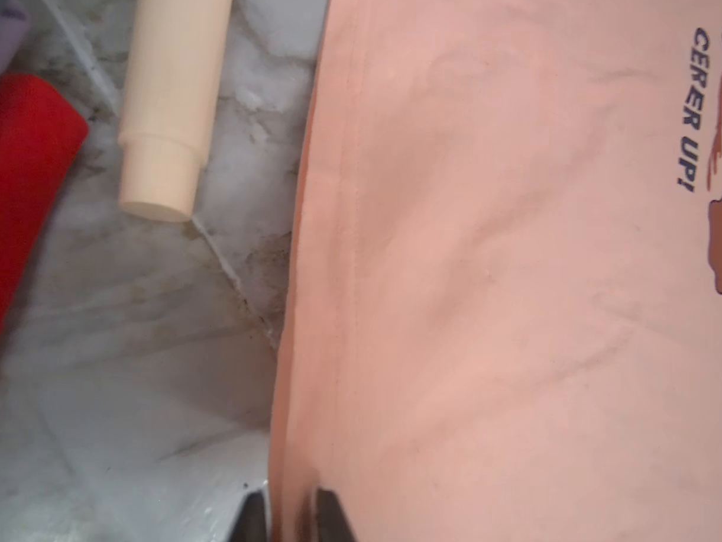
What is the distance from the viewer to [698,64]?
26.7 cm

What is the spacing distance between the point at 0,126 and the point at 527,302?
0.20 meters

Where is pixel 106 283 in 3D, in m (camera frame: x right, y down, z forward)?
(-0.092, 0.004, 0.131)

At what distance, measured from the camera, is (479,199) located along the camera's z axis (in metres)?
0.18

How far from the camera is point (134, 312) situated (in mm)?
134

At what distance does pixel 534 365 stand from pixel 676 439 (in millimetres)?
94

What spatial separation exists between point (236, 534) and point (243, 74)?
156 millimetres

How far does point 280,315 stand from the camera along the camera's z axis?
157 millimetres

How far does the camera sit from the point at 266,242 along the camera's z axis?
15.8 cm

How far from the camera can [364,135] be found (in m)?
0.18

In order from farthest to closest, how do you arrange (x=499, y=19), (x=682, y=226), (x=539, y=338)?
(x=682, y=226)
(x=499, y=19)
(x=539, y=338)

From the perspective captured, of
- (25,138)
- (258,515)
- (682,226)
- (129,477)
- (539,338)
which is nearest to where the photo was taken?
(258,515)

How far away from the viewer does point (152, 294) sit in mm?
137

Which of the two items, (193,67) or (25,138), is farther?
(193,67)

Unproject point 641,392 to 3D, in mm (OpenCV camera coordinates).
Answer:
(128, 54, 210)

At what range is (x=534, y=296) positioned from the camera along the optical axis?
185mm

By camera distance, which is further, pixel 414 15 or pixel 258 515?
pixel 414 15

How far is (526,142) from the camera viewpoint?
0.20 metres

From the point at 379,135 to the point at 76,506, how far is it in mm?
175

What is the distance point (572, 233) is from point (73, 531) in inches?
9.06

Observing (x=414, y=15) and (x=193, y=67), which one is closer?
(x=193, y=67)

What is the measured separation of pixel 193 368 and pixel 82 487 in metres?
0.05

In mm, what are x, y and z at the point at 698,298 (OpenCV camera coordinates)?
(168, 14, 235)
